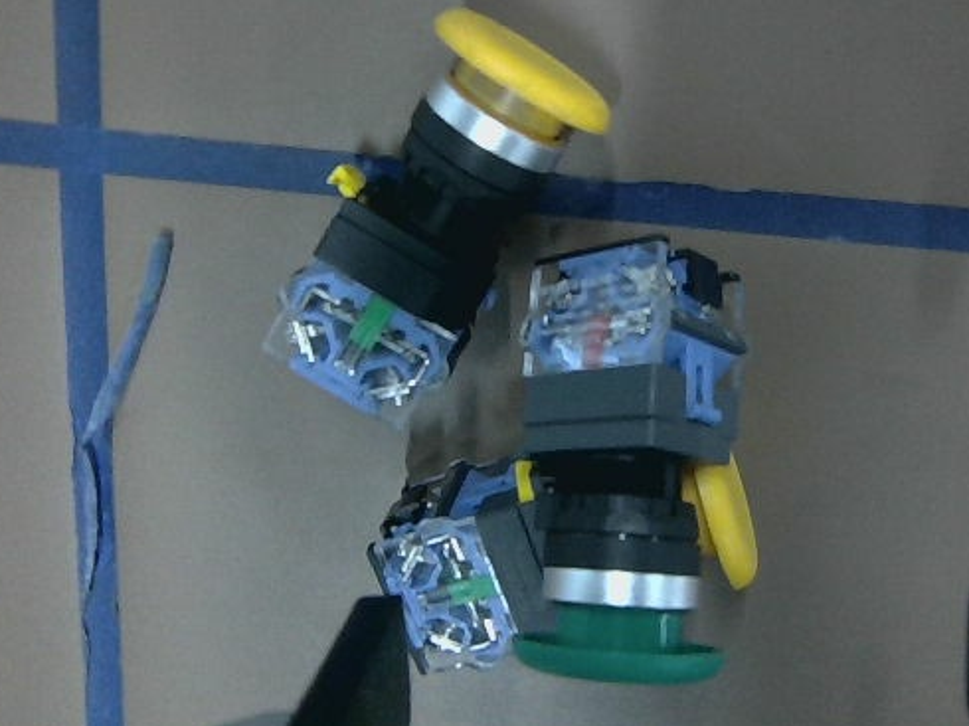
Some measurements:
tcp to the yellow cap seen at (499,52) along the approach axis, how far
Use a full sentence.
Projected onto the approach axis, the distance from the fingertips to the yellow cap seen at (499,52) comes to 0.7 inches.
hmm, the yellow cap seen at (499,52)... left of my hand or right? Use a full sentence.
Horizontally, the yellow cap seen at (499,52) is offset from the gripper to the left.
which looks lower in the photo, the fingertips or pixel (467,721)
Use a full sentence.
Pixel (467,721) is lower in the photo.
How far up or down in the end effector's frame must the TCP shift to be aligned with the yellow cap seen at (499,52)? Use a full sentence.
The up/down offset of the yellow cap seen at (499,52) from the tool axis, in the gripper's own frame, is 3.9 inches up.
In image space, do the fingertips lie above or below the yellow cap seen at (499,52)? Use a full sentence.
The fingertips appear below the yellow cap seen at (499,52) in the image.
